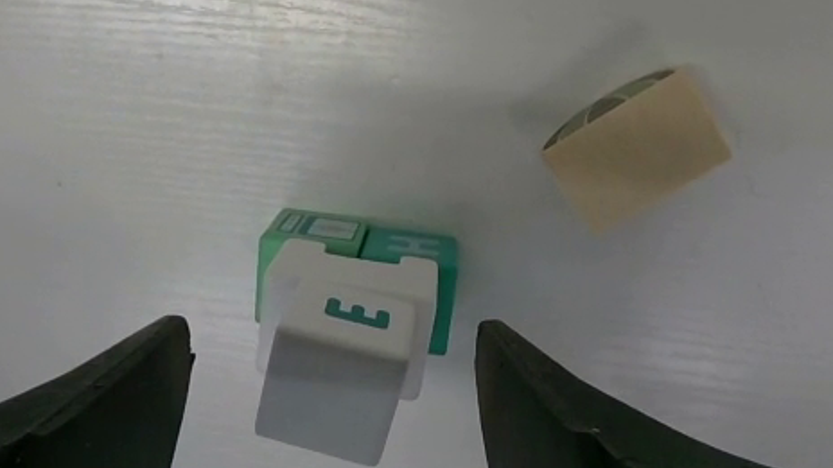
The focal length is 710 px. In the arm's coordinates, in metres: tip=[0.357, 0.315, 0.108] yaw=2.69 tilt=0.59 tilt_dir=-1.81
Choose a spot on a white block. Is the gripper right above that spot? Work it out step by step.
White block: pixel (343, 339)
Spot straight below the gripper: (336, 321)
Offset right in the picture ≈ 0.002 m
Offset up in the picture ≈ -0.001 m
Picture right, in the arm's axes = (cos(yaw), sin(yaw)) = (cos(2.69), sin(2.69)) = (-0.900, 0.436)
Picture up, in the arm's axes = (-sin(yaw), cos(yaw)) = (-0.436, -0.900)
Move = offset right · picture right + offset up · picture up = 0.002 · (-0.900, 0.436) + (-0.001) · (-0.436, -0.900) = (-0.001, 0.002) m
New position = tip + move = (0.357, 0.315) + (-0.001, 0.002) = (0.356, 0.317) m
Length of the move = √((-0.001)² + 0.002²) = 0.002 m
Lined up (within 0.02 m)? 0.002 < 0.02, so yes
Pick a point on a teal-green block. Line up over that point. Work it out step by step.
Teal-green block: pixel (386, 242)
Spot straight below the gripper: (336, 321)
Offset right in the picture ≈ 0.003 m
Offset up in the picture ≈ -0.002 m
Picture right, in the arm's axes = (cos(yaw), sin(yaw)) = (cos(2.69), sin(2.69)) = (-0.900, 0.436)
Picture up, in the arm's axes = (-sin(yaw), cos(yaw)) = (-0.436, -0.900)
Move = offset right · picture right + offset up · picture up = 0.003 · (-0.900, 0.436) + (-0.002) · (-0.436, -0.900) = (-0.002, 0.003) m
New position = tip + move = (0.357, 0.315) + (-0.002, 0.003) = (0.355, 0.318) m
Length of the move = √((-0.002)² + 0.003²) = 0.004 m
Already lined up (within 0.02 m)? 0.004 < 0.02, so yes
